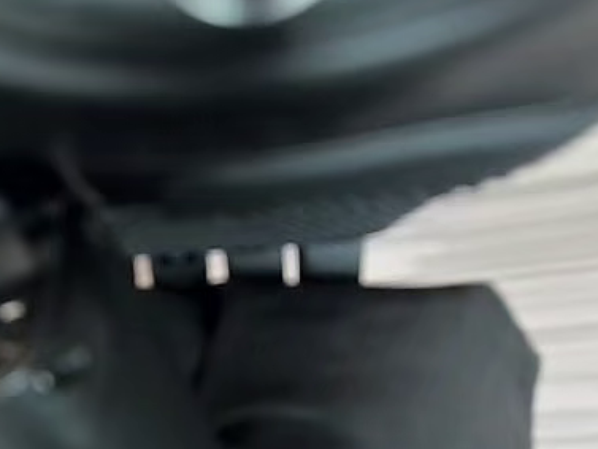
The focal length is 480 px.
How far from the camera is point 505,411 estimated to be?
4.96 inches

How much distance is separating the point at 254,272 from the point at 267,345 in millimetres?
26

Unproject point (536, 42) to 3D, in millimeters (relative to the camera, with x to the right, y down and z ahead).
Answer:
(28, -21, 64)

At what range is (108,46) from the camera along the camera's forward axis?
5.5cm

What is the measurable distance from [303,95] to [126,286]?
1.89 inches

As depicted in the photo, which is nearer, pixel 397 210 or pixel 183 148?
pixel 183 148

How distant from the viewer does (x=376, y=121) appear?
2.66 inches

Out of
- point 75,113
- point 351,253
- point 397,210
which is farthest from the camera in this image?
point 351,253

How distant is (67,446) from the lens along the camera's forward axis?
7.4 cm

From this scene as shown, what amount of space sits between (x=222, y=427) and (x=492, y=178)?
0.271 feet

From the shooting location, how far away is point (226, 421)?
11.1cm

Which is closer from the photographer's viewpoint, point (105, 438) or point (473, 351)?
point (105, 438)

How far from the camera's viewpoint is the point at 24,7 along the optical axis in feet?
0.17

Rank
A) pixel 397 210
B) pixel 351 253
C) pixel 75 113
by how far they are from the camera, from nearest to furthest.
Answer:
pixel 75 113, pixel 397 210, pixel 351 253

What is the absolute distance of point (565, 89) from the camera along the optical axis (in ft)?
0.23

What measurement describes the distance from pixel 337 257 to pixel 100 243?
7.2 cm

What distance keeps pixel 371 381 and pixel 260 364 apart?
2.8 cm

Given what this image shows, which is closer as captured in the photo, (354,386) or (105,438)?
(105,438)

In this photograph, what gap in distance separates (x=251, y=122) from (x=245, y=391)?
74 millimetres

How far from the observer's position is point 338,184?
7.4cm

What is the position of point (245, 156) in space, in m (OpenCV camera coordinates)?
(-0.008, -0.009, 0.066)

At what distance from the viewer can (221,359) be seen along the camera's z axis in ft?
0.40

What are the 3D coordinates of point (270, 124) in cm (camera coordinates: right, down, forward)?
(-0.4, -1.3, 6.5)
